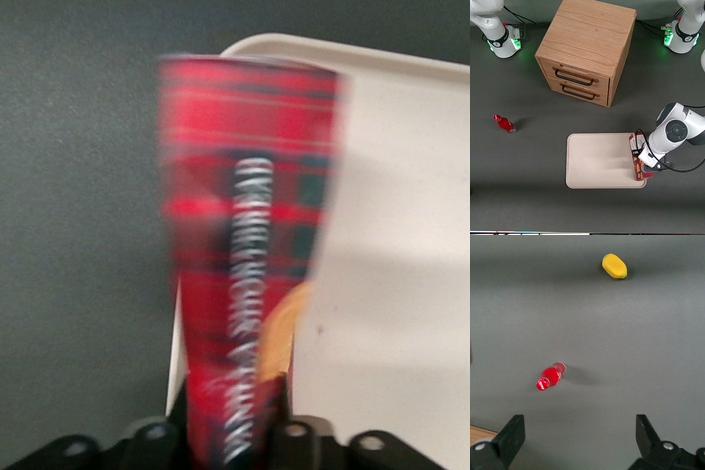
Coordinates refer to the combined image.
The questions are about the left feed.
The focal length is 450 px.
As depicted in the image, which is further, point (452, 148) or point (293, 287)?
point (452, 148)

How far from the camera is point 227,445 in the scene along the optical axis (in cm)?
11.1

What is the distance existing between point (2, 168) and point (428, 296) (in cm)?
20.9

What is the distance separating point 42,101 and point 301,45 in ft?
0.39

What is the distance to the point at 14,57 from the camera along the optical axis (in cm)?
20.4

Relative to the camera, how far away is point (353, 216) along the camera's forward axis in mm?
219

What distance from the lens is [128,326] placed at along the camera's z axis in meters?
0.21

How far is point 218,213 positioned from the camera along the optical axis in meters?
0.10

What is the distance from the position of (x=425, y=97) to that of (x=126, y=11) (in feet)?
0.48

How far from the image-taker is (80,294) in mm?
210

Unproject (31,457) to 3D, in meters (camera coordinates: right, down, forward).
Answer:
(-0.048, 0.053, 0.108)

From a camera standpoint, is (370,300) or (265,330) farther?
(370,300)

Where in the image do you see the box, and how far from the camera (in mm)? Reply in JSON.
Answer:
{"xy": [245, 252], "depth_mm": 105}

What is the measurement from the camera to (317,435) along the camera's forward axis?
0.11m

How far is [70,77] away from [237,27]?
78 millimetres

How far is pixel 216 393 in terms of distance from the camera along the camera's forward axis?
0.11 meters

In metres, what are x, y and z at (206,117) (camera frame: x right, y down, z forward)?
(-0.006, -0.027, 0.103)
